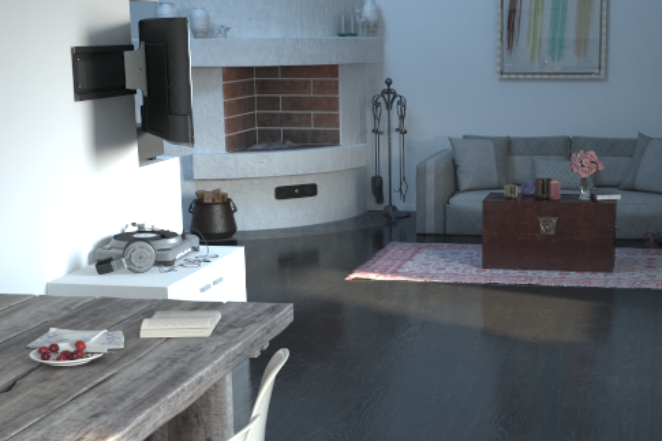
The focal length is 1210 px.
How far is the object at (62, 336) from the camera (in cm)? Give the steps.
Endpoints: (35, 339), (106, 332)
Physical size ≈ 20.8 cm
Size in pixels = √((106 - 35)² + (339 - 332)²) = 71 px
Distance = focal length × physical size / size in pixels = 1210 × 20.8 / 71 = 354.5 cm
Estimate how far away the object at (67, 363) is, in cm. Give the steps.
Endpoints: (29, 352), (101, 357)
Physical size ≈ 19.9 cm
Size in pixels = √((101 - 29)² + (357 - 352)²) = 72 px
Distance = focal length × physical size / size in pixels = 1210 × 19.9 / 72 = 334.4 cm
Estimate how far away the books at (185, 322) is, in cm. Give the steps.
Endpoints: (141, 323), (218, 322)
Physical size ≈ 23.4 cm
Size in pixels = √((218 - 141)² + (323 - 322)²) = 77 px
Distance = focal length × physical size / size in pixels = 1210 × 23.4 / 77 = 367.7 cm
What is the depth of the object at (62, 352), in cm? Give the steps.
Endpoints: (37, 354), (86, 349)
Physical size ≈ 13.4 cm
Size in pixels = √((86 - 37)² + (354 - 349)²) = 49 px
Distance = focal length × physical size / size in pixels = 1210 × 13.4 / 49 = 330.9 cm
